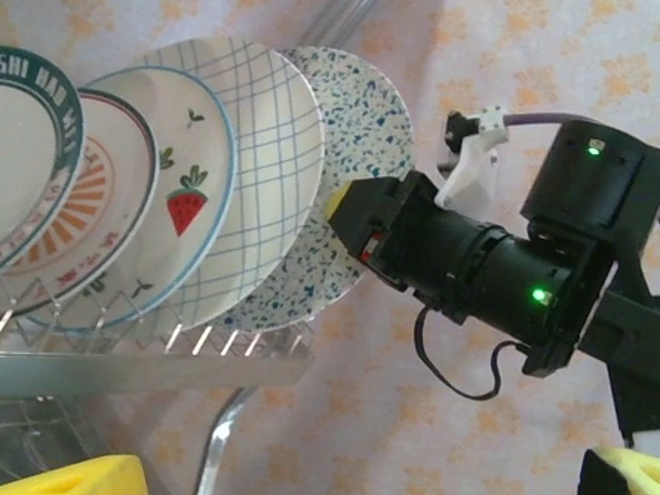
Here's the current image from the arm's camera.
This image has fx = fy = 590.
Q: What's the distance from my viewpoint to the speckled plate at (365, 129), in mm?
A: About 466mm.
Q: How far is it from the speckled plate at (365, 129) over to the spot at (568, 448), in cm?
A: About 40.0cm.
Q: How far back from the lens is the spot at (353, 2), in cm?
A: About 75.8cm.
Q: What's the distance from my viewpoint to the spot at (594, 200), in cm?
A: About 30.7cm.
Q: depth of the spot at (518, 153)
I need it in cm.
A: About 66.1cm.
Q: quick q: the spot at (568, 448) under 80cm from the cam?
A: Yes.
